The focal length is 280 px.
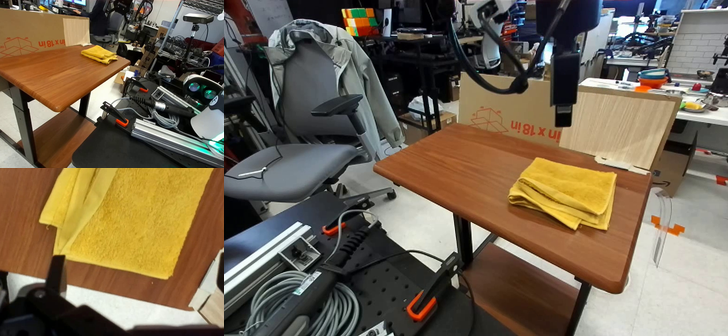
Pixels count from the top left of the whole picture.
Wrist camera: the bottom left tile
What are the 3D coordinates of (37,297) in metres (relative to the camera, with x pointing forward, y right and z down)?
(0.113, -0.030, 0.018)

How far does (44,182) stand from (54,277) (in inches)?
8.29

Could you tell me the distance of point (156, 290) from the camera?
454 millimetres

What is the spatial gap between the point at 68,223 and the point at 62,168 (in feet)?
0.211

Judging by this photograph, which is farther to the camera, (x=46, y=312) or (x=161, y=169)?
(x=161, y=169)

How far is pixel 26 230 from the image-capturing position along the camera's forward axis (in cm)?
33.8

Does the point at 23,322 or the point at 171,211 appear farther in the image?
the point at 171,211

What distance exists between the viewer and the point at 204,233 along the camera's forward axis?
419 mm

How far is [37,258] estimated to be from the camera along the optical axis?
0.360 metres

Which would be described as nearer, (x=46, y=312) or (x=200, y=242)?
(x=46, y=312)

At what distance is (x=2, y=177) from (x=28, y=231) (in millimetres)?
70

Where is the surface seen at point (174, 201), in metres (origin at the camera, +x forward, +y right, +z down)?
(0.361, 0.079, -0.065)

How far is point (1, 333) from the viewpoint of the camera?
0.100 meters

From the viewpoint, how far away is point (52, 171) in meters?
0.311

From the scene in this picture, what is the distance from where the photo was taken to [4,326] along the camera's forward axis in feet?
0.334

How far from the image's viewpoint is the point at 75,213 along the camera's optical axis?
0.325m

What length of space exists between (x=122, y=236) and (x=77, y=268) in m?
0.079

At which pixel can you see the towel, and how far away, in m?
[144, 197], 0.343 m
